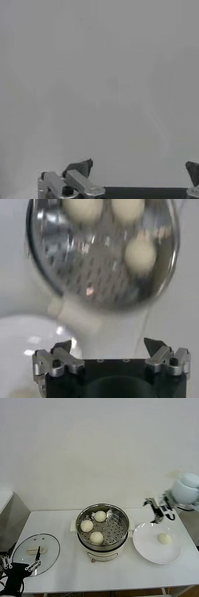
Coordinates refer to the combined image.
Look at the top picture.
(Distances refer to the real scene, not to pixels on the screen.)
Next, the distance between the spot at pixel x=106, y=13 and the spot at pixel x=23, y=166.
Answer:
Straight line: 0.537 m.
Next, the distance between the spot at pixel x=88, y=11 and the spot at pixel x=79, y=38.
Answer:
Straight line: 0.081 m.
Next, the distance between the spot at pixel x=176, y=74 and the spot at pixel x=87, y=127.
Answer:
Straight line: 0.313 m.
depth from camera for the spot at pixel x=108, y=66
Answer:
That's 0.720 m.
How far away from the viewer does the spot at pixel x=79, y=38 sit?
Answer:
Roughly 0.729 m.
